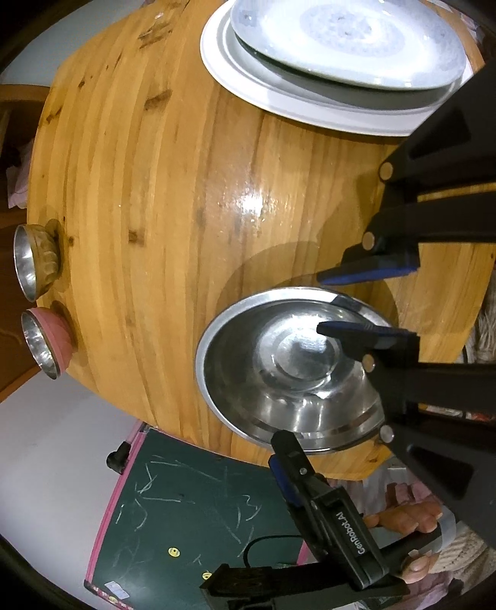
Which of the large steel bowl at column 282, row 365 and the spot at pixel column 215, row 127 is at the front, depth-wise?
The spot at pixel column 215, row 127
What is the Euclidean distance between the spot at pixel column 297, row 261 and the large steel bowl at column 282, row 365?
89 millimeters
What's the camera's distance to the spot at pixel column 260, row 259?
172 millimeters
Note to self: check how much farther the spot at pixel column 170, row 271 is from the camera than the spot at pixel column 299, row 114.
86 millimeters
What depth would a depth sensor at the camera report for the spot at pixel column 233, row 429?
178 millimeters
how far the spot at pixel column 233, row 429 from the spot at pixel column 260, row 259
143 millimeters
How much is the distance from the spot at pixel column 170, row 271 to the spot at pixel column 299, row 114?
163 millimeters
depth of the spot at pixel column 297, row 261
166 millimeters
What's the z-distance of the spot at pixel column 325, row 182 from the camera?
141 millimeters
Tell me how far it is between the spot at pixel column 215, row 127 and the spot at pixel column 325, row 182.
96 millimeters
